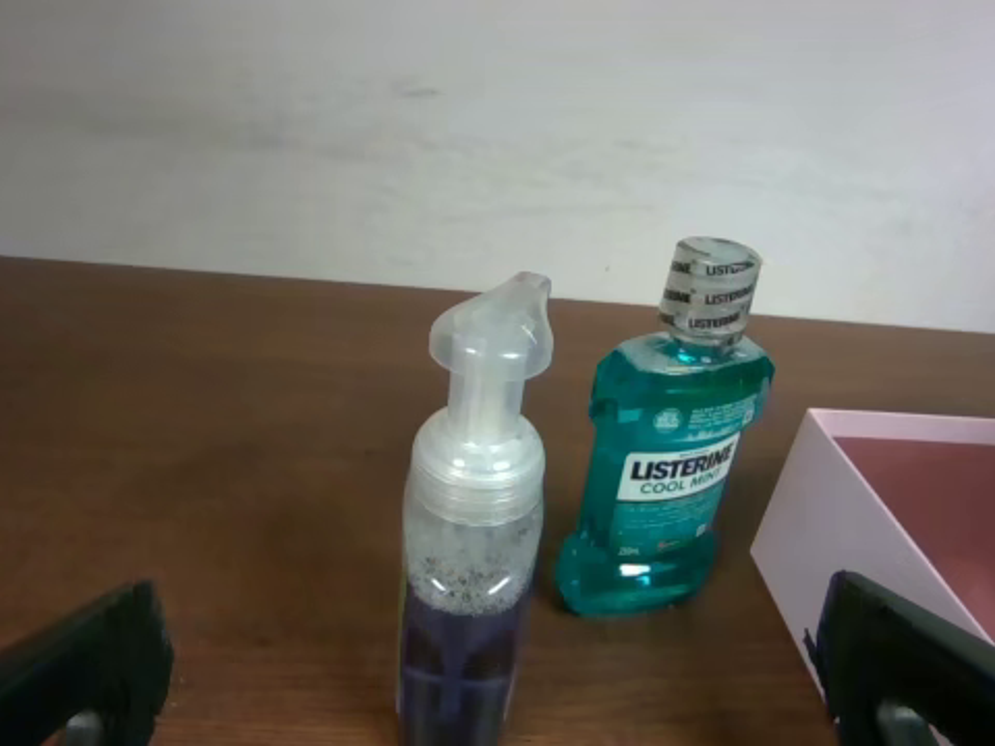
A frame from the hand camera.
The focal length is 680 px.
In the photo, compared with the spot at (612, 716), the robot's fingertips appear higher.
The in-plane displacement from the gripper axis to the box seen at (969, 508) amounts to 241 mm right and 140 mm down.
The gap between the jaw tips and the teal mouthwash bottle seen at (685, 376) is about 169 mm.
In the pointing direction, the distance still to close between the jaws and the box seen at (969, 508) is 207 mm.
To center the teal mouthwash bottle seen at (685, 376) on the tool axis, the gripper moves 68 mm right and 37 mm down.
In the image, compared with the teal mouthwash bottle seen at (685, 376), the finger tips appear lower.
